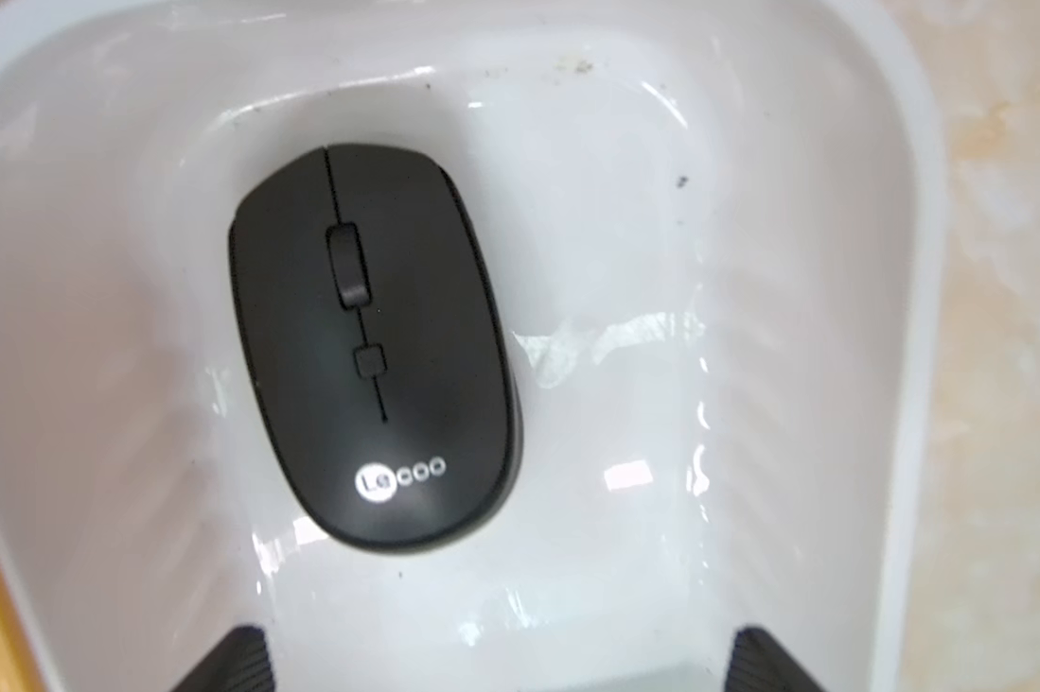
check: width of the black mouse < 7.3 centimeters? (yes/no)
Yes.

I'd like the distance from the camera to the black mouse.
13.4 centimeters.

The black mouse — how long is it?
8.6 centimeters.

